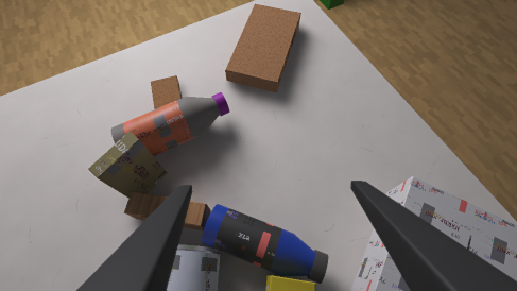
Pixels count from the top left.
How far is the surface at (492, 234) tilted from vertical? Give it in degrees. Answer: 90 degrees
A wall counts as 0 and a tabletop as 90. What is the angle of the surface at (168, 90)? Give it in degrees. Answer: 90 degrees
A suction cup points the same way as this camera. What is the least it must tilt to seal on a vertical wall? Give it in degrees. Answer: 66 degrees
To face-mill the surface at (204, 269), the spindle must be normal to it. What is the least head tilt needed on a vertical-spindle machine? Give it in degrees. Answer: 47 degrees
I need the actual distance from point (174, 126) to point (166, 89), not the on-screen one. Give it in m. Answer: 0.094 meters
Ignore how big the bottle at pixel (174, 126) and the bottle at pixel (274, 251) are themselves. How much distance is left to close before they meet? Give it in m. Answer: 0.094 meters
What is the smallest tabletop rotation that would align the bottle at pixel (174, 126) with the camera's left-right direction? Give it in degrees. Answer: 28 degrees
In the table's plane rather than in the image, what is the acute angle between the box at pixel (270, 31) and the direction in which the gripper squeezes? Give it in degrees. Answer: 71 degrees
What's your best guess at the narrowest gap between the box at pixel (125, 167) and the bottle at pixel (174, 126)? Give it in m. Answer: 0.006 meters
